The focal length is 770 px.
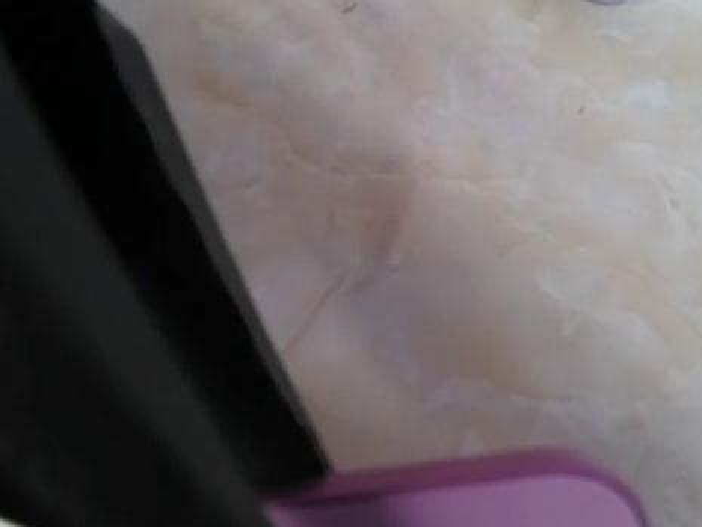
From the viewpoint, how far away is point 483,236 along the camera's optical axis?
0.190m

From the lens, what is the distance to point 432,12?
0.729 ft

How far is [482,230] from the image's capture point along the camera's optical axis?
191 millimetres

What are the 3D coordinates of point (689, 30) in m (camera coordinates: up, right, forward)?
(0.073, 0.105, 0.224)

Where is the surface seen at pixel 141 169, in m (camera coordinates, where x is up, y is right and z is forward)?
(0.011, -0.024, 0.087)

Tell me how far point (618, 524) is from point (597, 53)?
16.8cm

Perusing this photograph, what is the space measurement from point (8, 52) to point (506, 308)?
0.131m

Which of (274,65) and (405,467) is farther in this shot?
(274,65)

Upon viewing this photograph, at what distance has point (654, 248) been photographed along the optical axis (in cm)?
19.0

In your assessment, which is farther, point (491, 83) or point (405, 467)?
point (491, 83)

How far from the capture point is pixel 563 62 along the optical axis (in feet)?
0.708

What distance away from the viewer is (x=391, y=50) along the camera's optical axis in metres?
0.215

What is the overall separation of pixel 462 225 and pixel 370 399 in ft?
0.166

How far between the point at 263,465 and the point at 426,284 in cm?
9.8

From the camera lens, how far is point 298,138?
202 mm

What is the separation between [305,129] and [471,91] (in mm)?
47

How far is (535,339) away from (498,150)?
0.175 ft

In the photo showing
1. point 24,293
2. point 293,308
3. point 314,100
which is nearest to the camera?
point 24,293

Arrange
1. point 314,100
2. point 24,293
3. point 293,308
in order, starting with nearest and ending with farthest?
point 24,293 < point 293,308 < point 314,100

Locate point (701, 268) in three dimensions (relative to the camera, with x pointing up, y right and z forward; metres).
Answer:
(-0.001, 0.090, 0.188)

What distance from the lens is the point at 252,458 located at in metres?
0.092

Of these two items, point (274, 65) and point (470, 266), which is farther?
point (274, 65)

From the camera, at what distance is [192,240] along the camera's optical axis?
8.8 cm
